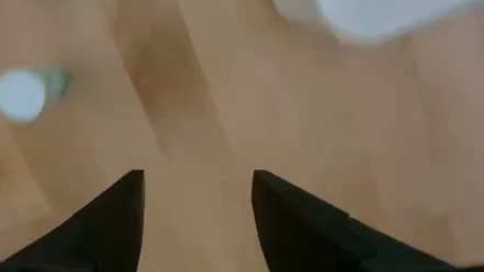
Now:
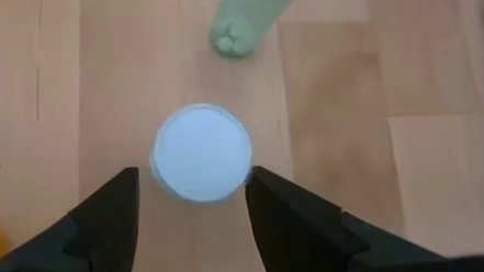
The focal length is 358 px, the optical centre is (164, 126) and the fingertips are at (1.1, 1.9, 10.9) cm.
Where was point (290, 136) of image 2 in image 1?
[113, 35]
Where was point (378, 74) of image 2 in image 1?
out of view
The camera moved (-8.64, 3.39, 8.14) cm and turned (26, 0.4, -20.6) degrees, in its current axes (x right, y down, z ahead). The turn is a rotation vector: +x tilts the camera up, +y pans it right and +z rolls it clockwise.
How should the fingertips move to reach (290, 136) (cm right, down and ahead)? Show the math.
Match in image 1: (113, 35)
Lens distortion: small
Corrected for the turn = (113, 35) rotated by (-26, -0.4, 20.6) degrees = (117, 184)
Parallax in x = 117 - 290 = -173 px
Pixels from centre = 117 - 164 = -47 px
Depth = (focal length * move right - pixels from centre * move ahead) / parallax = (358 * (-8.64) - (-47) * 8.14) / (-173) = (-3093.12 - (-382.58)) / (-173) = -2710.54 / (-173) = 15.7 cm
Right of the camera = (x - centre x) * depth / focal length = (290 - 164) * 15.7 / 358 = 5.5 cm
Down from the camera = (y - centre y) * depth / focal length = (136 - 126) * 15.7 / 358 = 0.4 cm
Offset = (right, down, depth) - fingertips = (5.5, 0.4, 15.7) - (1.1, 1.9, 10.9) = (4.4, -1.5, 4.8) cm
Between the fingers? no
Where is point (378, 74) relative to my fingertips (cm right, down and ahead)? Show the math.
Match in image 1: out of view, so can't triangulate
Estimated depth ~ 16.5 cm
Right of the camera = (x - centre x) * depth / focal length = (378 - 164) * 16.5 / 358 = 9.9 cm
Down from the camera = (y - centre y) * depth / focal length = (74 - 126) * 16.5 / 358 = -2.4 cm
Offset = (right, down, depth) - fingertips = (9.9, -2.4, 16.5) - (1.1, 1.9, 10.9) = (8.8, -4.3, 5.6) cm
Between the fingers? no
